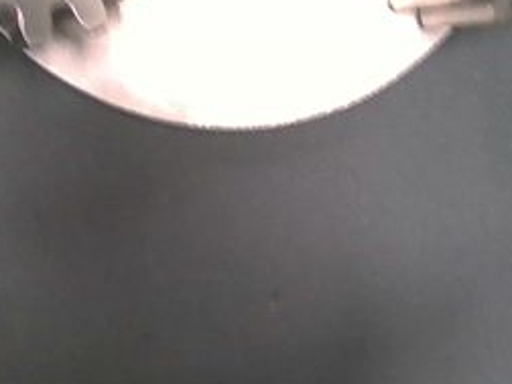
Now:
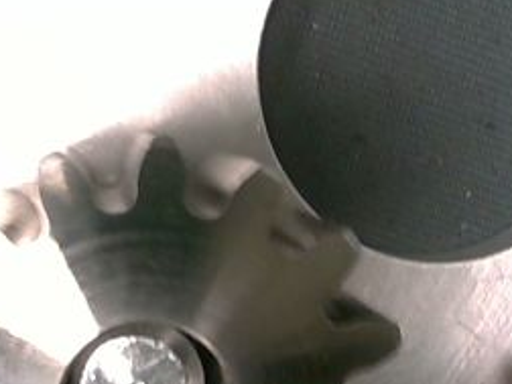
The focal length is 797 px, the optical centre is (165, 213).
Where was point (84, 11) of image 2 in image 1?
out of view
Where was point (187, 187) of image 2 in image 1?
moved
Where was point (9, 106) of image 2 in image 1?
out of view
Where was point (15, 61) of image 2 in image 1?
out of view
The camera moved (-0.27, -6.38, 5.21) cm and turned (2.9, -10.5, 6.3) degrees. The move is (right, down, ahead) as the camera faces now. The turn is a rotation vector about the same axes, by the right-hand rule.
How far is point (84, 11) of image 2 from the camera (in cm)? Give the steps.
In image 1: out of view, so can't triangulate
Depth ≈ 10.6 cm
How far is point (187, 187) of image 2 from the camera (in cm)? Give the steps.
In image 1: it moved, so can't triangulate
Depth ≈ 7.5 cm
